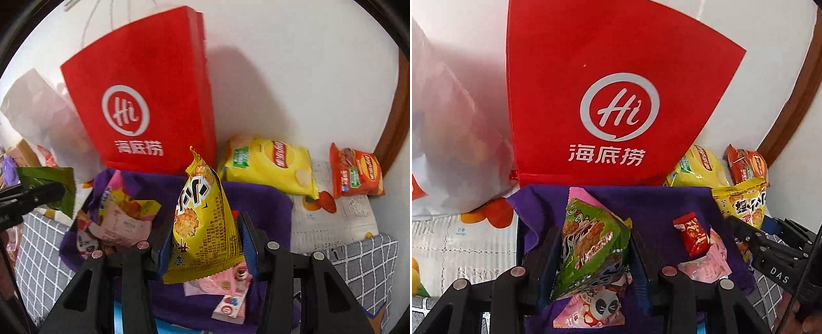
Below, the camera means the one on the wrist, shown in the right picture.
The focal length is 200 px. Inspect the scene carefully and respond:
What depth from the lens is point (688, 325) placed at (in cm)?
4.4

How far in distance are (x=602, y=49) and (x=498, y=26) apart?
0.544 feet

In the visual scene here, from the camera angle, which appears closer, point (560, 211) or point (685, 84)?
point (685, 84)

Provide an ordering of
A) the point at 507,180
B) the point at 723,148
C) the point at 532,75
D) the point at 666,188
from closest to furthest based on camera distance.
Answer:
the point at 532,75 < the point at 507,180 < the point at 666,188 < the point at 723,148

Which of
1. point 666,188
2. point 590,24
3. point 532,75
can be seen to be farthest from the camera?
point 666,188

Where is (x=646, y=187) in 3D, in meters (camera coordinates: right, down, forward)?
(0.045, 0.030, 0.300)

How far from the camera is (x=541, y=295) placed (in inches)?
2.37

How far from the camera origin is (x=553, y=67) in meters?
0.149

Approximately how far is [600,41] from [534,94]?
77 millimetres

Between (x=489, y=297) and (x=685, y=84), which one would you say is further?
(x=685, y=84)

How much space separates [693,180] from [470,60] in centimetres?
41.4

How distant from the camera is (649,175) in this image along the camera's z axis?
0.943 feet

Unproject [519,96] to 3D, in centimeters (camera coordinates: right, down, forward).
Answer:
(-8.8, -6.7, 15.9)

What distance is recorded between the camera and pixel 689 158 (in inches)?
14.39

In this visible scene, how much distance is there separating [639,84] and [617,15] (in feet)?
0.239

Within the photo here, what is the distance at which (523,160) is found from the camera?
0.219 m

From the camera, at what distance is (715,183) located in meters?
0.372

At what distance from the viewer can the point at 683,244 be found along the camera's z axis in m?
0.279

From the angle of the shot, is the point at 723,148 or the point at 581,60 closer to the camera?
the point at 581,60

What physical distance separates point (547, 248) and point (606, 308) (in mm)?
106

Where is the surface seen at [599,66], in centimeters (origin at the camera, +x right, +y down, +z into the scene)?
(-1.3, -8.9, 15.9)

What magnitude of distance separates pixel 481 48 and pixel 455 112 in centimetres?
11.7

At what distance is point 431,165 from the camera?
0.411 feet
